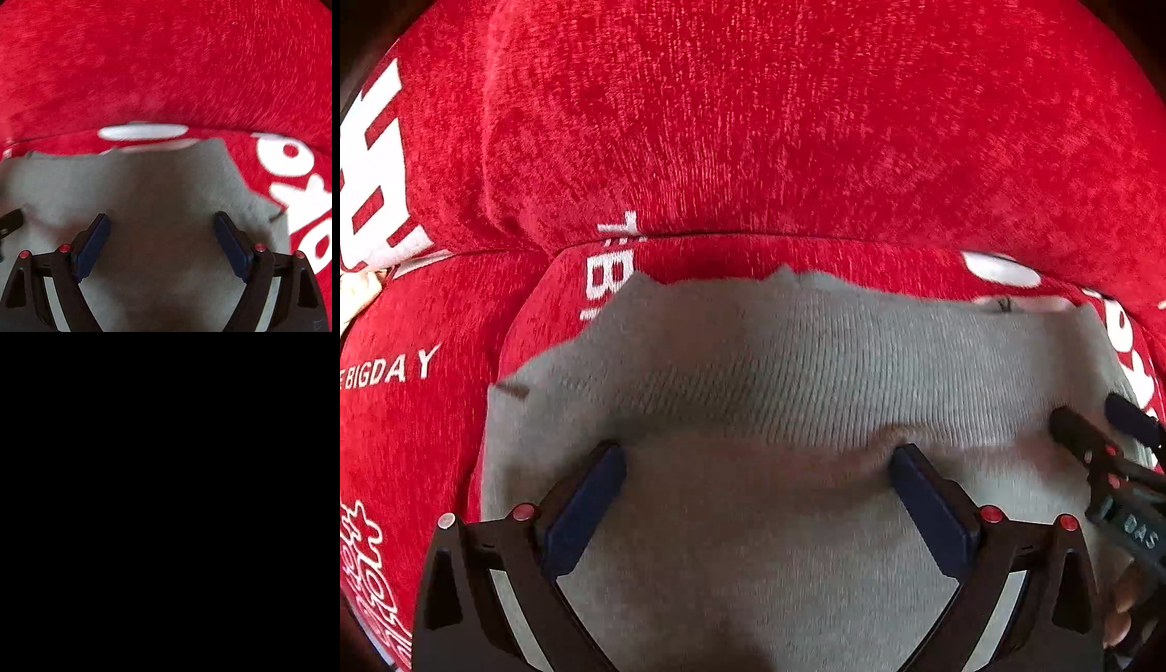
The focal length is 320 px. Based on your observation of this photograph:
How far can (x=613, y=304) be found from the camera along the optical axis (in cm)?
14.0

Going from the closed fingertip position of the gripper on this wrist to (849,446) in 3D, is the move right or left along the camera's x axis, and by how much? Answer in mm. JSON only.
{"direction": "right", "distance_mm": 37}

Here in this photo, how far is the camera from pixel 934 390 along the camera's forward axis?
0.414 ft

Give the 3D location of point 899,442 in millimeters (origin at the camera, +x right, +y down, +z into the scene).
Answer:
(59, 36, 116)

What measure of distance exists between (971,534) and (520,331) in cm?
24.9

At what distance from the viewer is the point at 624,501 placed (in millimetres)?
104

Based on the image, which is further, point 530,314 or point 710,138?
point 530,314

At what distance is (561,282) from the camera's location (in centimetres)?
17.5

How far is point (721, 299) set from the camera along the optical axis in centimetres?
14.3

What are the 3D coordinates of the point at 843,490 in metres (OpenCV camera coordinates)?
(0.034, 0.052, 0.109)

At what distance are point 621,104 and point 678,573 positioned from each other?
0.574 feet

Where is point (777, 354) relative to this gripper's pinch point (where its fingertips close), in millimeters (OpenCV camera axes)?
(9, -35, 1)

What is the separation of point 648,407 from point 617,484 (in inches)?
1.30

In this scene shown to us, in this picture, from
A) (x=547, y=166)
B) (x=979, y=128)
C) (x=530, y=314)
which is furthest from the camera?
(x=530, y=314)

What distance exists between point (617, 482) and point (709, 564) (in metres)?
0.045

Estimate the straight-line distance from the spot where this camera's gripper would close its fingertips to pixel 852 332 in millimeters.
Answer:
63

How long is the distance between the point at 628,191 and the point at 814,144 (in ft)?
0.289

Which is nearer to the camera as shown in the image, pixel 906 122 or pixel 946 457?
pixel 906 122

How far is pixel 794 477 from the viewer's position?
112 millimetres

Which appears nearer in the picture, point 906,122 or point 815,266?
point 906,122

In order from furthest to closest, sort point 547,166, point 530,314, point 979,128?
point 530,314 → point 547,166 → point 979,128

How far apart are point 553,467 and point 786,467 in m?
0.093

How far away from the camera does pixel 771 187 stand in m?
0.125

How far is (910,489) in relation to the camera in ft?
0.307

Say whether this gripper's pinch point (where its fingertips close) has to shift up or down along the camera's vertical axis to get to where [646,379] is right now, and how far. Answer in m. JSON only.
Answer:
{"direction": "up", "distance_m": 0.024}

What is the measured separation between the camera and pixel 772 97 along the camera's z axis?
8.3 centimetres

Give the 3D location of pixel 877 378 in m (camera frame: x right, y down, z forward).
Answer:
(0.052, 0.011, 0.129)
